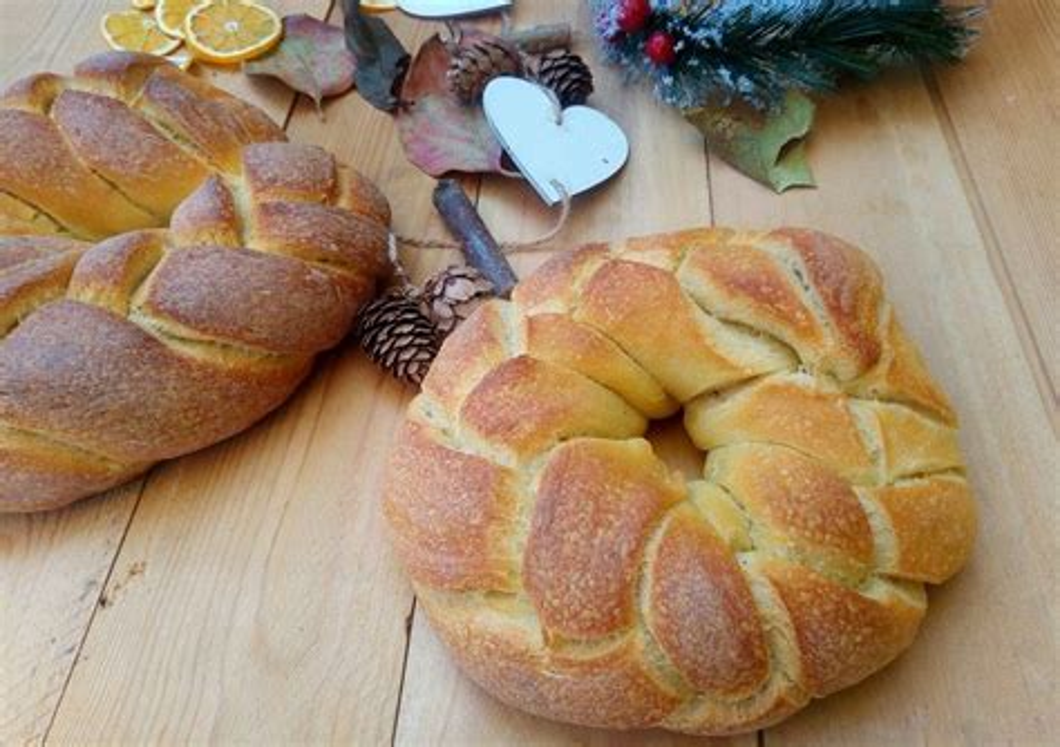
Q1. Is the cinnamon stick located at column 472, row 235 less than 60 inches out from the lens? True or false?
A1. True

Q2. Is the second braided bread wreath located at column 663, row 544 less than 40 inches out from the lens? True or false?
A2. True

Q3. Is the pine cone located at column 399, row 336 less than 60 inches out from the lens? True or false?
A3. True

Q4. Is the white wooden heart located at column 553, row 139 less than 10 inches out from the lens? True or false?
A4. False

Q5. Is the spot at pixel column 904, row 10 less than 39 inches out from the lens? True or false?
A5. True

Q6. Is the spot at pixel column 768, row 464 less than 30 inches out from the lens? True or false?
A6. True

